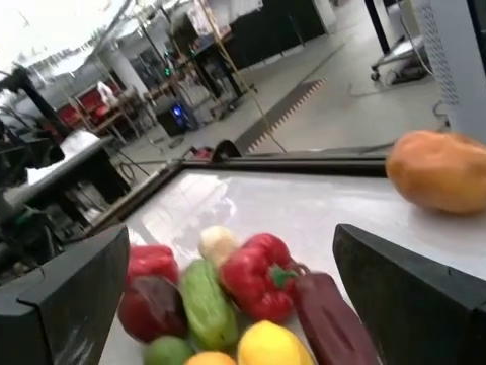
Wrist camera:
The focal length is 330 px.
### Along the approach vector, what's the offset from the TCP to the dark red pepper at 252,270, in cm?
14.7 cm

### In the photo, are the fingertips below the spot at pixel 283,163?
yes

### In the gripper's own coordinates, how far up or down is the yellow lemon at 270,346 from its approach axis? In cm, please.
12.5 cm down

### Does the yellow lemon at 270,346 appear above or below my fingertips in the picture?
below

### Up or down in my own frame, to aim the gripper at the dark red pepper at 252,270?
down

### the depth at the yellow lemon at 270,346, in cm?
22.2 cm

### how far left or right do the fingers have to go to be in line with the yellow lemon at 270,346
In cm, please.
3.7 cm right

